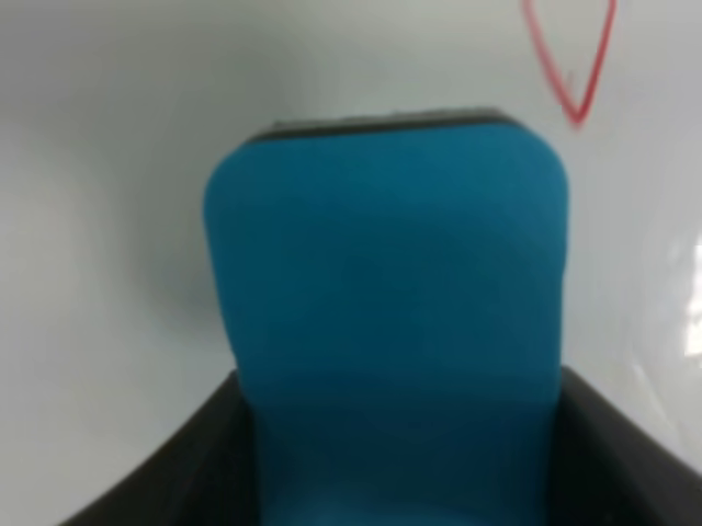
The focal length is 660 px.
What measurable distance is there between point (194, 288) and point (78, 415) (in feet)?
0.176

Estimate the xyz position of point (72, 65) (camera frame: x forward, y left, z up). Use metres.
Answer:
(0.184, 0.078, 0.056)

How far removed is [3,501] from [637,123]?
22.4 cm

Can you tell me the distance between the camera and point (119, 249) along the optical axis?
0.644 feet

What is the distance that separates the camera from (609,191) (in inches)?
7.69

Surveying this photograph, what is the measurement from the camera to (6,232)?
19.4 centimetres

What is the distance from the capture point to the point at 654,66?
0.614ft

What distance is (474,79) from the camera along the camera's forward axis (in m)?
0.187

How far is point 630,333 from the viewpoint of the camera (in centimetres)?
20.7

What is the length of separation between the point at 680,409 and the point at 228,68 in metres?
0.173

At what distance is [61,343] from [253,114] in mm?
90

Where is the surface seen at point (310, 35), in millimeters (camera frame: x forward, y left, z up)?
(183, 13, 63)

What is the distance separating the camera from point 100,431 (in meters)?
0.207

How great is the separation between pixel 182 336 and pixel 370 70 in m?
0.095

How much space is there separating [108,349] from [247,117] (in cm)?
8.1

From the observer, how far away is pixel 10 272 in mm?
197

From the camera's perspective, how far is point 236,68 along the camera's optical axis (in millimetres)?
185

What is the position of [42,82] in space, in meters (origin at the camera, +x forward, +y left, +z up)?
(0.185, 0.087, 0.051)
